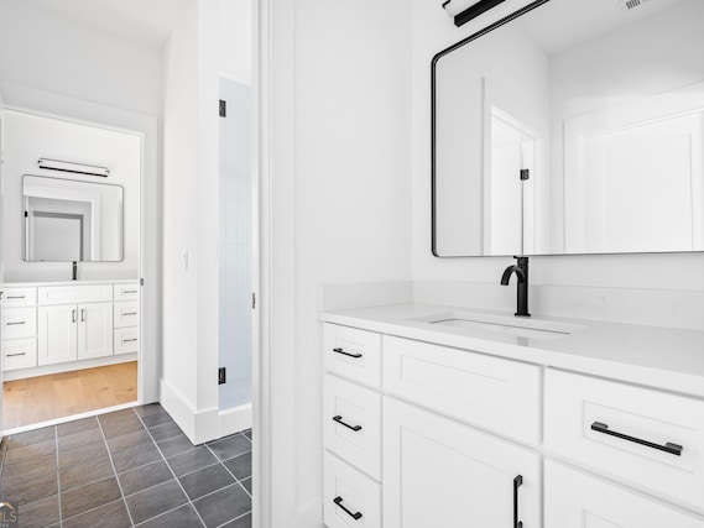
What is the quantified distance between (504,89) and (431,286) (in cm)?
82

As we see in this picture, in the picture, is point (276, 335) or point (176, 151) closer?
point (276, 335)

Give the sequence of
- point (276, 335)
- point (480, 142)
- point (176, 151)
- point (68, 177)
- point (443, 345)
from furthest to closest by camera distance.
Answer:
1. point (68, 177)
2. point (176, 151)
3. point (480, 142)
4. point (276, 335)
5. point (443, 345)

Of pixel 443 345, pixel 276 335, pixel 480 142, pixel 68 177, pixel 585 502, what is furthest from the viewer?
pixel 68 177

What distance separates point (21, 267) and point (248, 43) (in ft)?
10.7

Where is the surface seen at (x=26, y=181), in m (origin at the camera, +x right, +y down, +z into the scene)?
(-3.25, -0.83, 3.43)

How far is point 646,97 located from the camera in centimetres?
107

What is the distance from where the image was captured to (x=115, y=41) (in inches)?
102

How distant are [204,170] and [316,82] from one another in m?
1.04

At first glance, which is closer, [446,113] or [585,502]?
[585,502]

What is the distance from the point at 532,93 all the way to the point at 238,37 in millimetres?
1748

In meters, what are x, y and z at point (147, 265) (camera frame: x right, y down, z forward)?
(-1.55, 0.01, 2.65)

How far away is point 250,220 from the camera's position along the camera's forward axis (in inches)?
91.9

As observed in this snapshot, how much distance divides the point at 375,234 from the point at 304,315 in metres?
0.48

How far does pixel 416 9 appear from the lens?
1671 mm

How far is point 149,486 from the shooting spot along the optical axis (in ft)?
5.26

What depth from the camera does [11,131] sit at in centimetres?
337

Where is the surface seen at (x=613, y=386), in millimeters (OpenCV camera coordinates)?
(476, 224, 683)

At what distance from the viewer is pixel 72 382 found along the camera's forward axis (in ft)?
10.2

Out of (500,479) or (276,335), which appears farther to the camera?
(276,335)

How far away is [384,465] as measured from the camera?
110cm

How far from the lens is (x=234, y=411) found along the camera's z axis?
7.16 feet

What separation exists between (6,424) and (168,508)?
1672 mm
